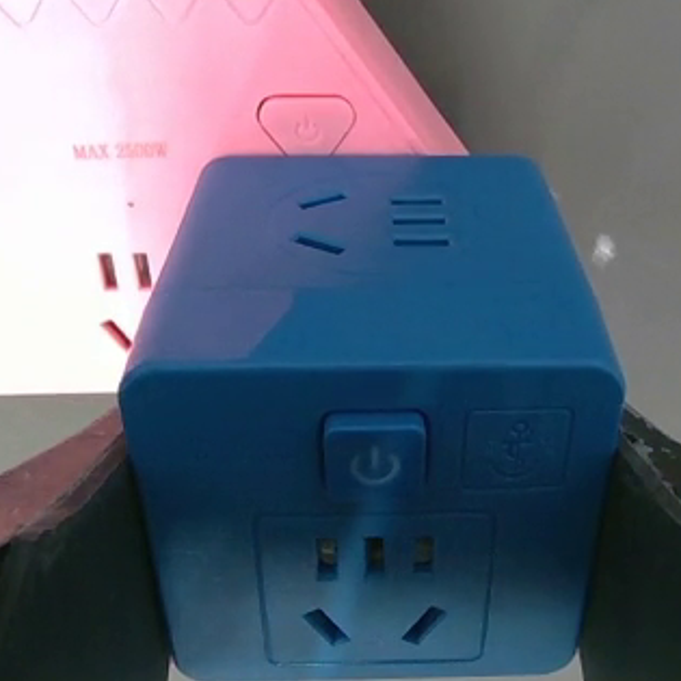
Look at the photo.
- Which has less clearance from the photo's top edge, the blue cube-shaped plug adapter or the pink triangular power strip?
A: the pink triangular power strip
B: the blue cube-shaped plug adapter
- A
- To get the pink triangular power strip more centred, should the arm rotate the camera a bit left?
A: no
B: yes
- B
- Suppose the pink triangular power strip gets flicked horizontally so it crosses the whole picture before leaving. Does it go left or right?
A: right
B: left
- A
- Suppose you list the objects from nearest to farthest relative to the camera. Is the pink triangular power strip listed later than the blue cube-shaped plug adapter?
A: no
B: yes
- B
